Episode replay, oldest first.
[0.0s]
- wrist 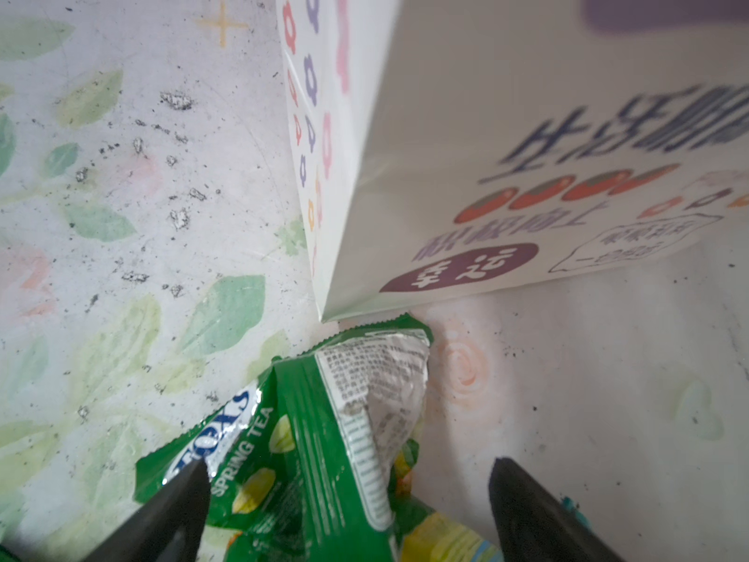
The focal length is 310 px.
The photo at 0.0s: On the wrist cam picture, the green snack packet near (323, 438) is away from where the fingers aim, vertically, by 1.1 cm up.
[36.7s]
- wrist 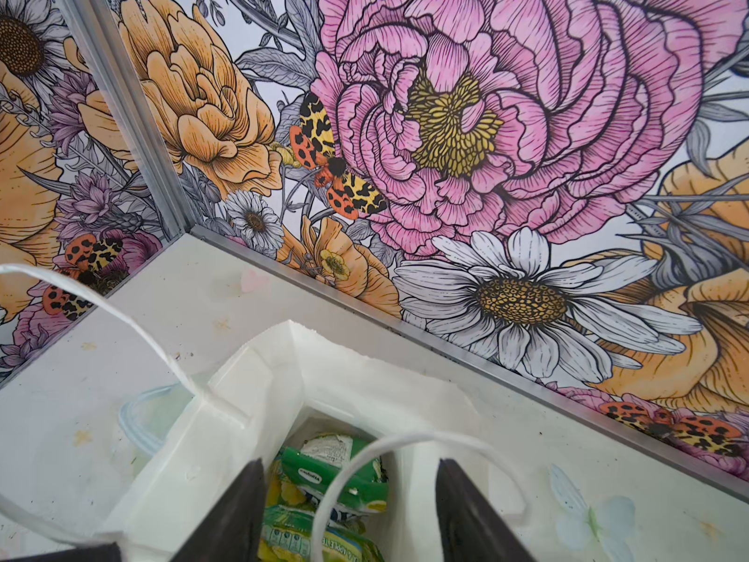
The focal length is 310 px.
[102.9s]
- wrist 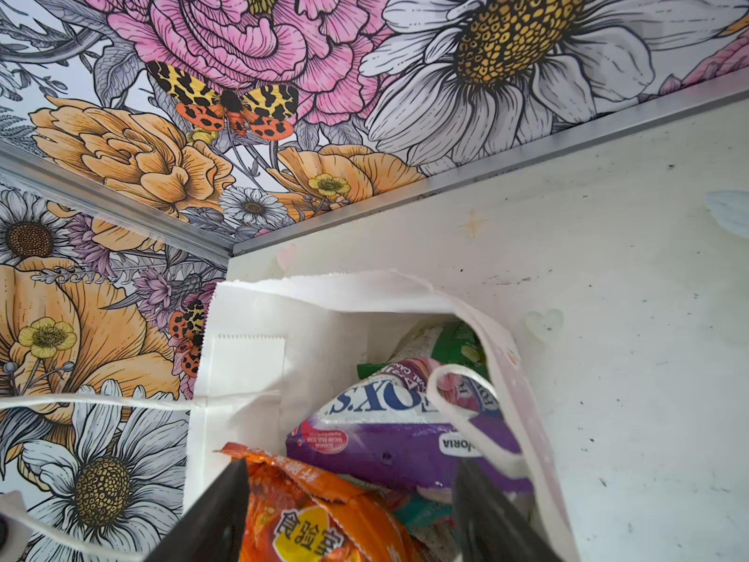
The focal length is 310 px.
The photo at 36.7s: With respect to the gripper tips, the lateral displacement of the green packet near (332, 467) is 1.4 cm left.
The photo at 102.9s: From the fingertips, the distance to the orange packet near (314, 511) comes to 5.8 cm.
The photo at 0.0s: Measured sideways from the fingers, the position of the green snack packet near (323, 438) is 0.7 cm left.
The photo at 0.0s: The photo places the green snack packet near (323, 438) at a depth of 9.3 cm.
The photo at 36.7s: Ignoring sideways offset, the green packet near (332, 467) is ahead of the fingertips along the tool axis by 13.6 cm.
